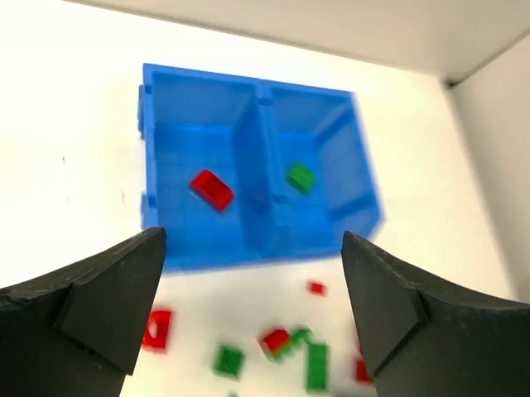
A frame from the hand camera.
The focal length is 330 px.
Turn the photo upside down with a half-turn. Is the green brick near <317, 351> then to the right or left of the green square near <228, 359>?
Left
Counting objects from the left edge of the photo, would the green brick near <317, 351> be counted before the green square?
No
